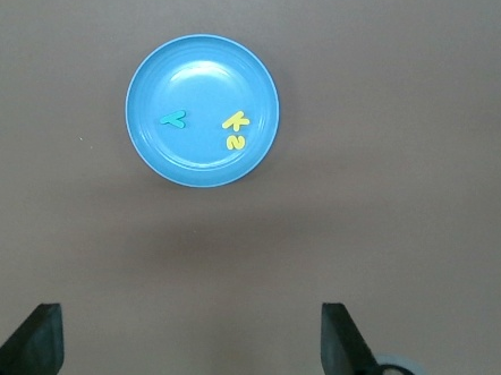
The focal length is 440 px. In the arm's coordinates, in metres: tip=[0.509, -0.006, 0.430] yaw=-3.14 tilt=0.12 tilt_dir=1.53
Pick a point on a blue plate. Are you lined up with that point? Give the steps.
Blue plate: at (201, 107)
Spot straight below the gripper: (214, 125)
Offset right in the image ≈ -0.017 m
Offset up in the image ≈ 0.025 m
Image right, in the arm's axes = (cos(yaw), sin(yaw)) = (cos(-3.14), sin(-3.14)) = (-1.000, -0.002)
Image up, in the arm's axes = (-sin(yaw), cos(yaw)) = (0.002, -1.000)
Move = offset right × image right + offset up × image up = -0.017 × (-1.000, -0.002) + 0.025 × (0.002, -1.000) = (0.017, -0.025) m
Goal = tip + move = (0.509, -0.006) + (0.017, -0.025) = (0.526, -0.031) m
Distance to move = √(0.017² + (-0.025)²) = 0.030 m
Lined up (within 0.02 m)? 0.030 ≥ 0.02, so no
